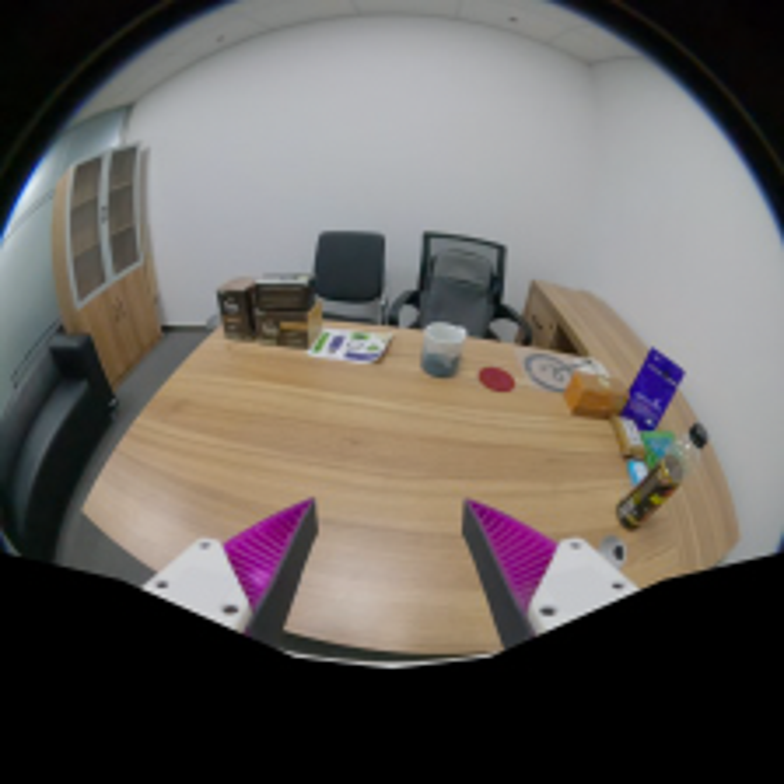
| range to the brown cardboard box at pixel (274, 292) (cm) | 63 |
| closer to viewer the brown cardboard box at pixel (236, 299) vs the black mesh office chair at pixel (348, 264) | brown cardboard box |
